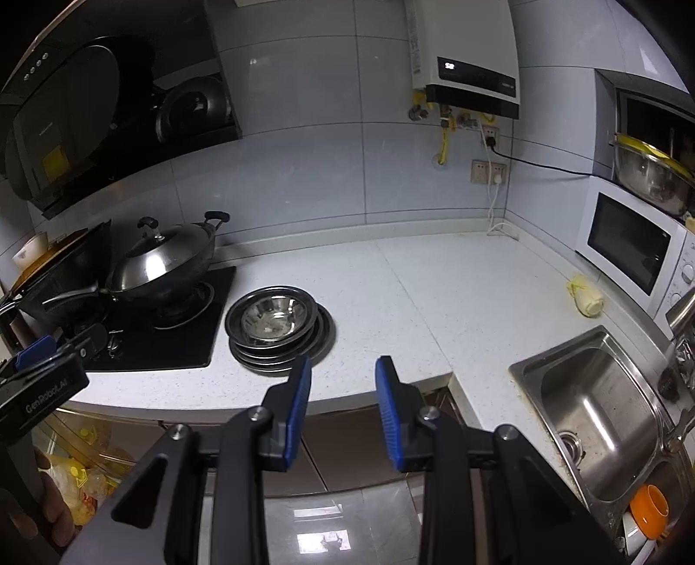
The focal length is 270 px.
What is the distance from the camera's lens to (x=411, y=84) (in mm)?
618

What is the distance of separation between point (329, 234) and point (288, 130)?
358 mm

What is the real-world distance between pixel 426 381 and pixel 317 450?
32.3cm

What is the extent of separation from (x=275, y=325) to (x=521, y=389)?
0.488m

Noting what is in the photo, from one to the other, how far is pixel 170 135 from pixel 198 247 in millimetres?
370

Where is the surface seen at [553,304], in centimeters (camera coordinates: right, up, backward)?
(55.1, -3.1, -54.7)

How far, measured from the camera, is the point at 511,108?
551 mm

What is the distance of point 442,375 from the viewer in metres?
0.427

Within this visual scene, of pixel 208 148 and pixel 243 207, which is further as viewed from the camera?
pixel 243 207

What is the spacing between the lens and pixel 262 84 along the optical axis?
562 mm

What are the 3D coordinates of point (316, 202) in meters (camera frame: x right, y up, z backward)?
(-0.090, 0.280, -0.799)

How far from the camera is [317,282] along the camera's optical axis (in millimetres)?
681

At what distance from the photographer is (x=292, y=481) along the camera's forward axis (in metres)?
0.693

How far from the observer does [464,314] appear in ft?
1.793

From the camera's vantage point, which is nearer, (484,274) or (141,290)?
(141,290)

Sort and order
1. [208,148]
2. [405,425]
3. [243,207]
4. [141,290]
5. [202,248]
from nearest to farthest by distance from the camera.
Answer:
[405,425] < [141,290] < [202,248] < [208,148] < [243,207]

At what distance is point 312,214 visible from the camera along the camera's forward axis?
0.819 m

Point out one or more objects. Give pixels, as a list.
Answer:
- steel sink (600,404)
- microwave (630,244)
- yellowish cloth (587,296)
- orange cup (650,506)
